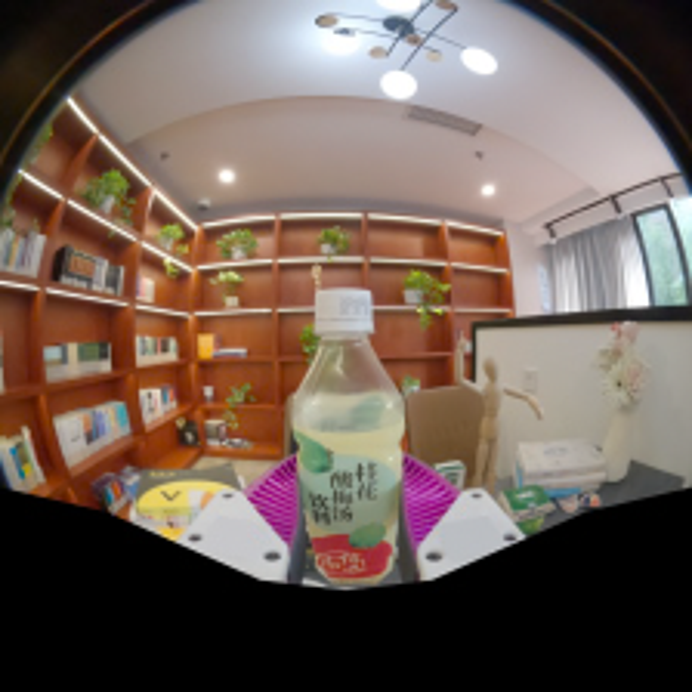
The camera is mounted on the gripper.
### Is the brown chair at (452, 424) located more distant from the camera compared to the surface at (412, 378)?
Nope.

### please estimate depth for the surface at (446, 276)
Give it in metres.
Measured from the camera, the surface at (446, 276) is 2.390 m away.

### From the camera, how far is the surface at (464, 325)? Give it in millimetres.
The camera sees the surface at (464, 325) at a depth of 2544 mm.

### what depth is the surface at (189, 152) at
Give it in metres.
Looking through the camera, the surface at (189, 152) is about 1.278 m away.

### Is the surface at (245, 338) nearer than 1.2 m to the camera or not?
Nope.

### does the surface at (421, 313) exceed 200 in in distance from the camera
Nope.

